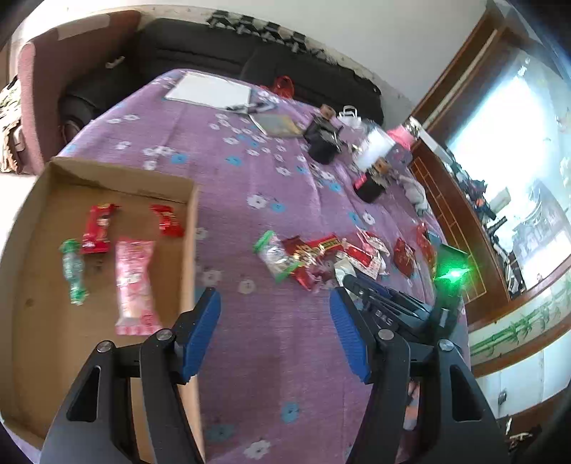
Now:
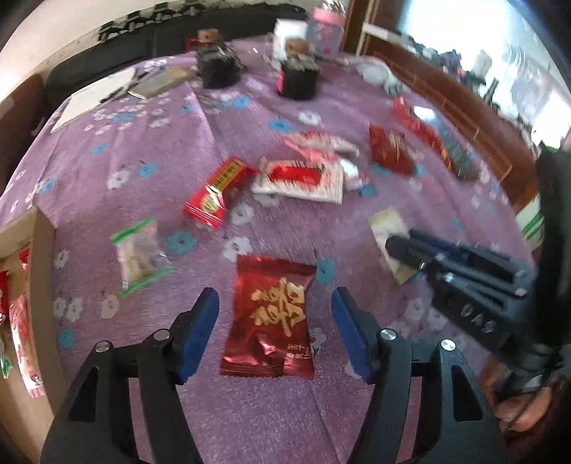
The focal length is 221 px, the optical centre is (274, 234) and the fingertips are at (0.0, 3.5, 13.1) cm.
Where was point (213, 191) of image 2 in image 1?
[321, 247]
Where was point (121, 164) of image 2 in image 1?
[259, 191]
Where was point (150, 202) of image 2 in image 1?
[280, 232]
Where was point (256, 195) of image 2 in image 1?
[339, 259]
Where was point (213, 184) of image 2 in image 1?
[321, 243]
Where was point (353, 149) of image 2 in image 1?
[387, 252]
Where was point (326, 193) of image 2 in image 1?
[370, 272]
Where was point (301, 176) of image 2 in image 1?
[362, 258]
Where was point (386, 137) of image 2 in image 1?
[405, 248]
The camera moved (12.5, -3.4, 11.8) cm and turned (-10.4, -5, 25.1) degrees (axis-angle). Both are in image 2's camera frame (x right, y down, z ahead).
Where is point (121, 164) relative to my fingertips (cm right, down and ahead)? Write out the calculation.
Same point in image 1: (259, 191)
Lens distortion: too large to triangulate
Estimated depth ~ 18.1 cm
Right of the camera ~ -16.1 cm
Down from the camera ~ -7.3 cm
From the fingertips = (right, down, depth) - fingertips = (-16.1, -7.3, 18.1) - (0.0, 3.5, 13.1) = (-16.1, -10.8, 5.0) cm
Would the fingertips close on that exact spot? no
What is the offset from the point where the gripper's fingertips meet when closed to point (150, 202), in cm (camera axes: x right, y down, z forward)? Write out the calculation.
Same point in image 1: (280, 232)
Lens distortion: too large to triangulate
Estimated depth ~ 16.3 cm
Right of the camera ~ -10.4 cm
Down from the camera ~ -2.6 cm
From the fingertips = (right, down, depth) - fingertips = (-10.4, -2.6, 16.3) - (0.0, 3.5, 13.1) = (-10.4, -6.1, 3.2) cm
Would the fingertips close on that exact spot? no
